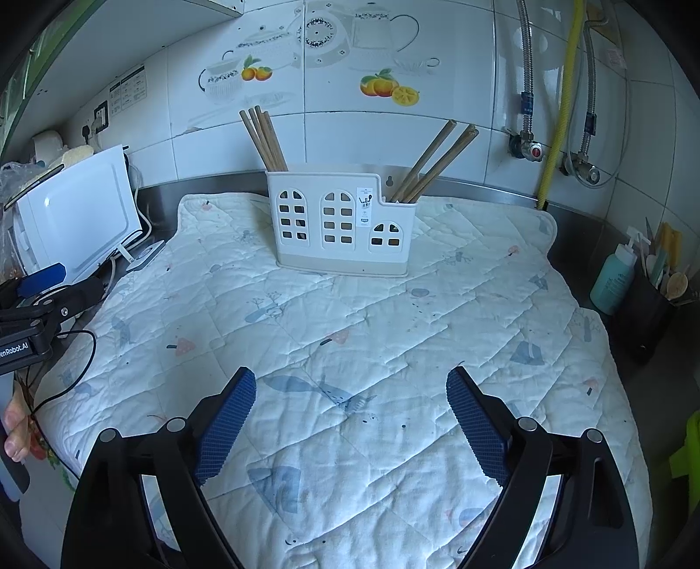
what is distance of the cream utensil holder at pixel (x=341, y=223) to the camera
A) 13.1 centimeters
B) 33.2 centimeters
C) 20.8 centimeters
D) 8.2 centimeters
Answer: B) 33.2 centimeters
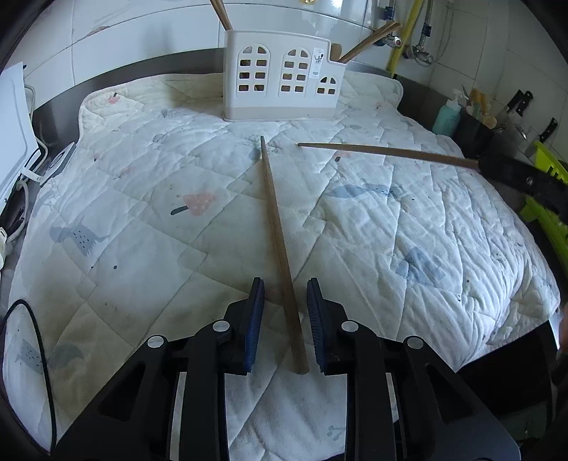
what is distance of the white utensil holder at pixel (x=282, y=80) to the camera
A) 40.9 centimeters
B) 16.8 centimeters
C) 10.7 centimeters
D) 26.2 centimeters
Answer: D) 26.2 centimeters
